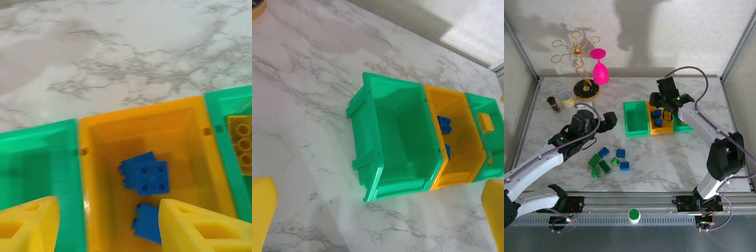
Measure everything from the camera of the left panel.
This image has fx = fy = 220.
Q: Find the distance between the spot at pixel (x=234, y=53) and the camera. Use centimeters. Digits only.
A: 29.7
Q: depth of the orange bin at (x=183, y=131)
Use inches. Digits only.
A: 10.6
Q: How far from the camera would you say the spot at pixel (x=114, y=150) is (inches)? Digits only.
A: 10.9
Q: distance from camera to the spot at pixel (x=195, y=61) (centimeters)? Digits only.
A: 30.1
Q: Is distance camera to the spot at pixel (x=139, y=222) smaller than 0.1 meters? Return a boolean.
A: False
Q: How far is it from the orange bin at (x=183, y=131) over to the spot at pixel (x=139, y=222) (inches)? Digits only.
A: 4.5
